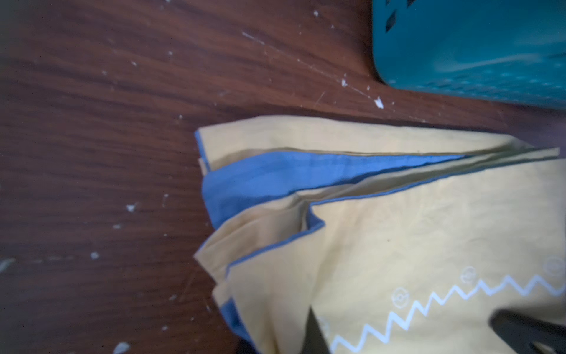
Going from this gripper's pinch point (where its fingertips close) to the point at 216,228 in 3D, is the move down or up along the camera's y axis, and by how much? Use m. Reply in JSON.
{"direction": "up", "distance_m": 0.032}

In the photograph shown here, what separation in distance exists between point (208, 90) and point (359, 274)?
11.0 centimetres

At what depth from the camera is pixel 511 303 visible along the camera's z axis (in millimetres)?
128

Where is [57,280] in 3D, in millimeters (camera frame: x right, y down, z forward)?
(-82, 33, 72)

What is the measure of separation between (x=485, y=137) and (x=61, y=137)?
8.91 inches

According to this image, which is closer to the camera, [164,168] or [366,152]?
[164,168]

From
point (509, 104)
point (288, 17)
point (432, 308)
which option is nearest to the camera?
point (288, 17)

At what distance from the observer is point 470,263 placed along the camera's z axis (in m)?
0.12

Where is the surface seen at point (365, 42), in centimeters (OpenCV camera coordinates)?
(4.7, -7.4, 11.1)

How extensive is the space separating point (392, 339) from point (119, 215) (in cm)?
14.5

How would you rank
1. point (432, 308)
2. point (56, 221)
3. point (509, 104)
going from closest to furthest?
point (56, 221), point (432, 308), point (509, 104)

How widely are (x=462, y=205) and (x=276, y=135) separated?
0.401 feet

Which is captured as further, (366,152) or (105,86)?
(366,152)

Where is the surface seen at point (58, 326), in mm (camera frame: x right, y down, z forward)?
(-82, 49, 72)

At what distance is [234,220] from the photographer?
83 millimetres

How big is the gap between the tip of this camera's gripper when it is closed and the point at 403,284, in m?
0.07

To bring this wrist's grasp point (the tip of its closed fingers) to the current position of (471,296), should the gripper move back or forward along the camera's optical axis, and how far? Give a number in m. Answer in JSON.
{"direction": "forward", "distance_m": 0.030}

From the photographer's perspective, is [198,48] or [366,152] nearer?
[198,48]

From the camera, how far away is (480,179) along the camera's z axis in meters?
0.12

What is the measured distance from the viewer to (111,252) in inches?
3.01

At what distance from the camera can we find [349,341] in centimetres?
10.2

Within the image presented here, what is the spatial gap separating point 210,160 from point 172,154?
0.02 m

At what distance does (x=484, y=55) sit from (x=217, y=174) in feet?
0.37

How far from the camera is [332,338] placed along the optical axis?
10.0 cm

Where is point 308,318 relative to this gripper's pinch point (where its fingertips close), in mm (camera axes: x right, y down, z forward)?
(10, -2, -19)

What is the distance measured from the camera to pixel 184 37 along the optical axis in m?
0.08

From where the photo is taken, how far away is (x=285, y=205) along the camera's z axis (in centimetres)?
9.1
